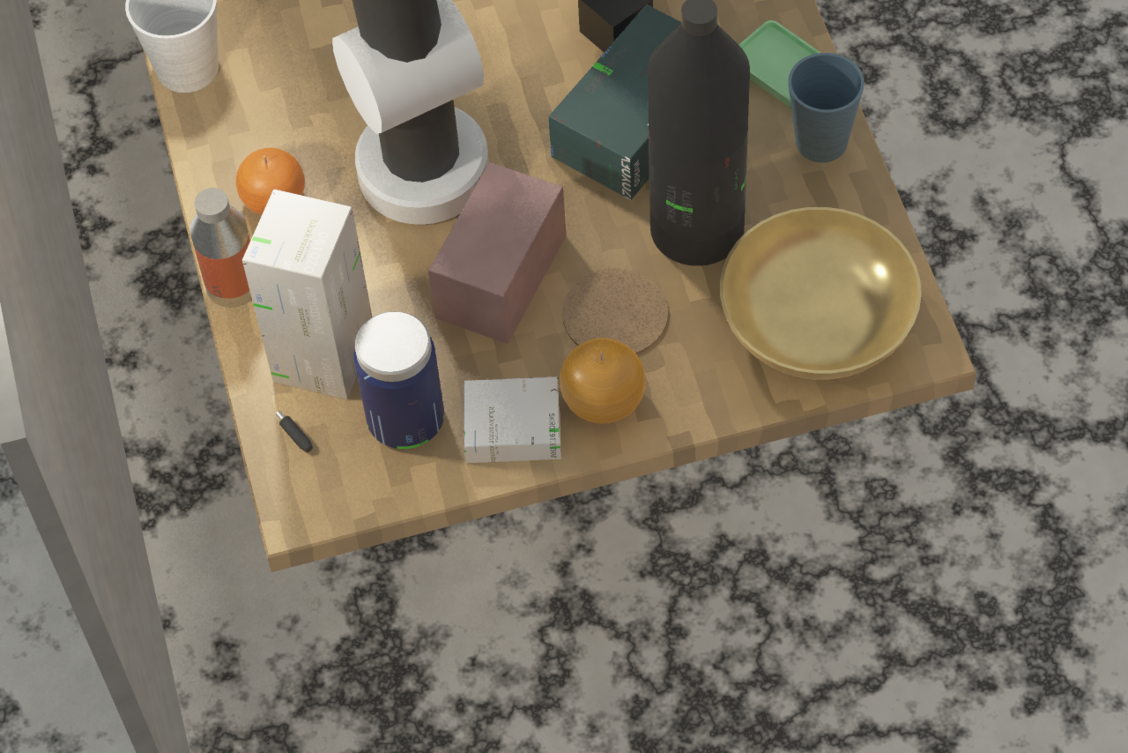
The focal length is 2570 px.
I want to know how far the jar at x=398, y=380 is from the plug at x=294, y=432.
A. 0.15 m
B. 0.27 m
A
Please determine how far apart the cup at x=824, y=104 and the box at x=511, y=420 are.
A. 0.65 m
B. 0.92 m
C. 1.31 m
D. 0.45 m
D
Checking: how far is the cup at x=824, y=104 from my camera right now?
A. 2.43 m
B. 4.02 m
A
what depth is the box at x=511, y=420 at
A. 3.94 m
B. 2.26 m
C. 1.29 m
B
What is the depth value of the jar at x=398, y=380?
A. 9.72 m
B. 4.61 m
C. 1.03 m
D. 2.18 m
D
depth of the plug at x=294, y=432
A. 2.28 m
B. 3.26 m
A
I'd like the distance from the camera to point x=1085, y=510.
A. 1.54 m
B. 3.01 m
B
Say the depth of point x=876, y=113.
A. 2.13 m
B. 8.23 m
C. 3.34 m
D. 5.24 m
C
